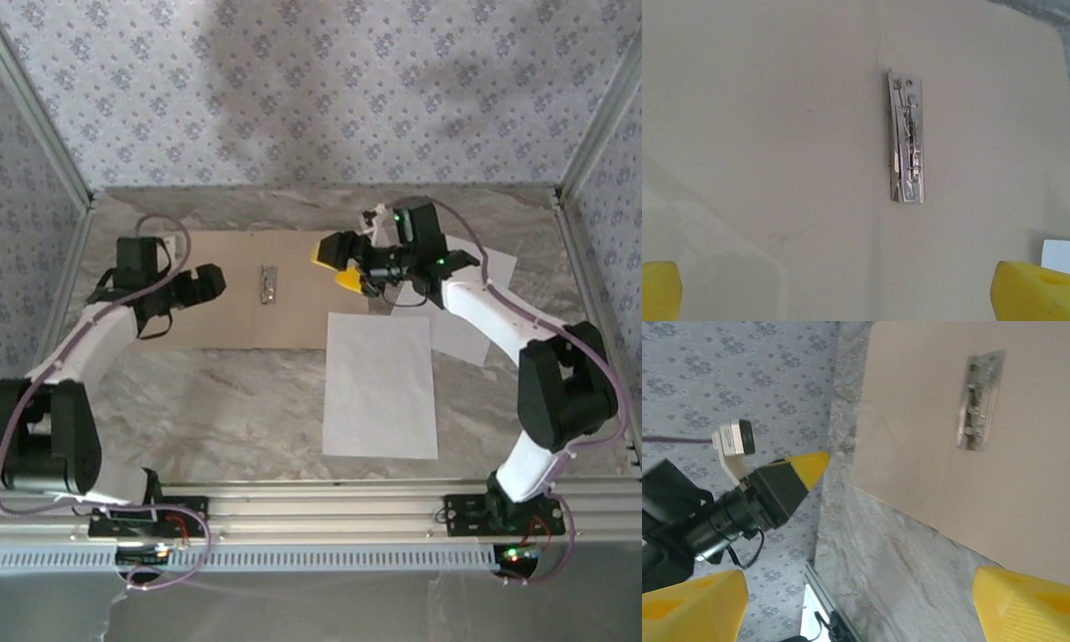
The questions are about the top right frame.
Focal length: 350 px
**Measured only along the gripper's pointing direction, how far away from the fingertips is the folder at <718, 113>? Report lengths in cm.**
13.5 cm

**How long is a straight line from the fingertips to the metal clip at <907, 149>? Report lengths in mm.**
183 mm

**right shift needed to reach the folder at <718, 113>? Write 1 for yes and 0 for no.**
0

